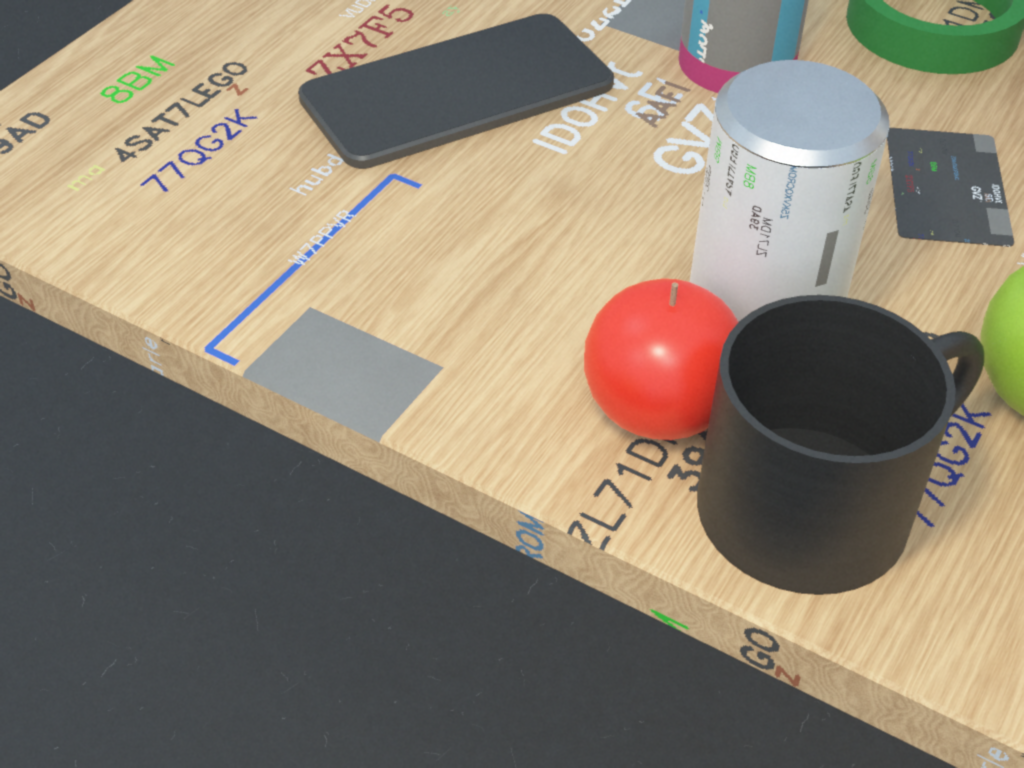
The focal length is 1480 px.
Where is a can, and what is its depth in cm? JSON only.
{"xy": [787, 183], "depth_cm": 54.8}
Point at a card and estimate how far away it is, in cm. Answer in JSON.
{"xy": [948, 187], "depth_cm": 72.1}
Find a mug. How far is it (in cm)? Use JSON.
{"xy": [834, 406], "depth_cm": 59.2}
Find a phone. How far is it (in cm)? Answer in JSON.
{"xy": [453, 89], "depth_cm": 75.7}
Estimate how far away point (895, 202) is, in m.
0.713
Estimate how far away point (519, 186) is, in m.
0.717
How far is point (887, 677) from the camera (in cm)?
52.9
